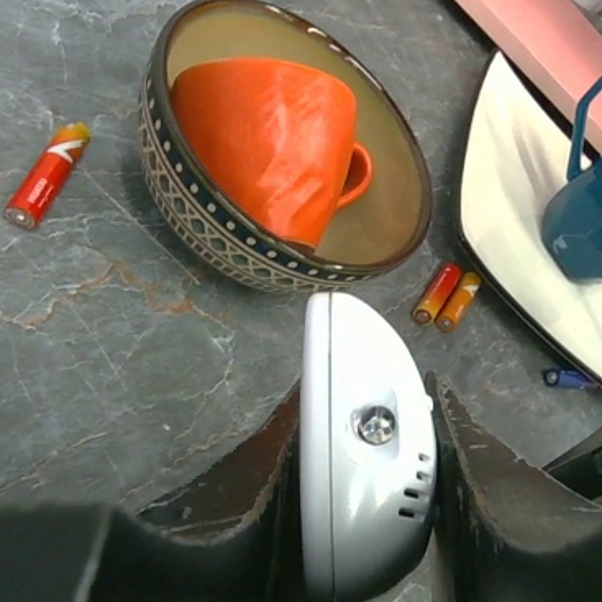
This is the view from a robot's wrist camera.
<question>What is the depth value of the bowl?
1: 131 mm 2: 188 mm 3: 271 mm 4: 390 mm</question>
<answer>2</answer>
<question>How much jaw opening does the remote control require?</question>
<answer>18 mm.</answer>
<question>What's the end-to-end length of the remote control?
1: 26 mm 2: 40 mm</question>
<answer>2</answer>
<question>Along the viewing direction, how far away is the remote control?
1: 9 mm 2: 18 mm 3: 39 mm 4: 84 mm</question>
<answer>4</answer>
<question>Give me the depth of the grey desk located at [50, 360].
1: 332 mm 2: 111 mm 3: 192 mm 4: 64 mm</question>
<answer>3</answer>
